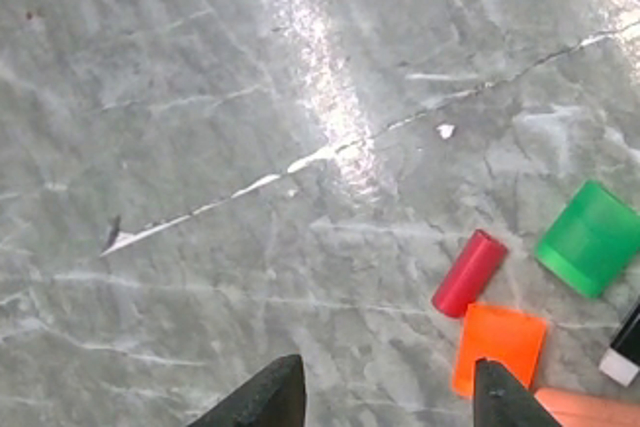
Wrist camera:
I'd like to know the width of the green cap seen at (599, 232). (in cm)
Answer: About 2.5 centimetres.
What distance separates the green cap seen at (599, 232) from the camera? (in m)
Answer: About 0.244 metres.
